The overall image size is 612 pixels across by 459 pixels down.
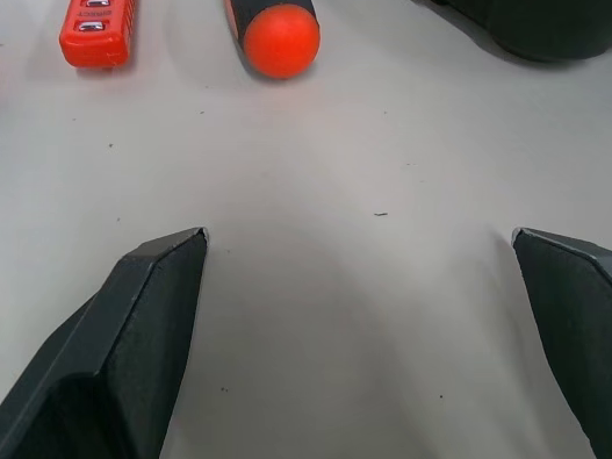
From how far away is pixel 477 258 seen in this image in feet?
0.348

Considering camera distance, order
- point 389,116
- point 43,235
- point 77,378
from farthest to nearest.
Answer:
1. point 389,116
2. point 43,235
3. point 77,378

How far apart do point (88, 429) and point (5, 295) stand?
53 mm

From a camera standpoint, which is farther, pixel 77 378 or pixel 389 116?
pixel 389 116

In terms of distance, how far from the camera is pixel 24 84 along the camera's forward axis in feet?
0.459

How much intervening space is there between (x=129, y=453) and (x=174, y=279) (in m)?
0.028

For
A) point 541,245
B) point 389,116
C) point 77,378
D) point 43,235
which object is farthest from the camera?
point 389,116

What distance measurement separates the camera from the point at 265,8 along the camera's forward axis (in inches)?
5.04

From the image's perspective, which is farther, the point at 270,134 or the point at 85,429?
the point at 270,134

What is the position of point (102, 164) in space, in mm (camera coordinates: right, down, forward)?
(-53, -17, 122)

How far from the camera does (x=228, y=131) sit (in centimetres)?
12.9

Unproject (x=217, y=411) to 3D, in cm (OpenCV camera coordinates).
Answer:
(-1.7, 3.4, 8.7)

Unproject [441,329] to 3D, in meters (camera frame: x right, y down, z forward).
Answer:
(0.029, 0.021, 0.097)

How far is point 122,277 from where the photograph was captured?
0.073 metres

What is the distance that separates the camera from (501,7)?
14.3 cm

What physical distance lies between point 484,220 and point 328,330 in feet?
0.160

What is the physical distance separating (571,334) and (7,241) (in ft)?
0.393

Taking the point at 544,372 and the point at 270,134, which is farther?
the point at 270,134

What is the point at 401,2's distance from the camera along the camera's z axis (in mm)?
169

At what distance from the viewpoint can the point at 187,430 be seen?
0.085 meters

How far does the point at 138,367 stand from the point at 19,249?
0.192 ft

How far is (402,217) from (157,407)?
0.069 metres

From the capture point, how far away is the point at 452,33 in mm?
160
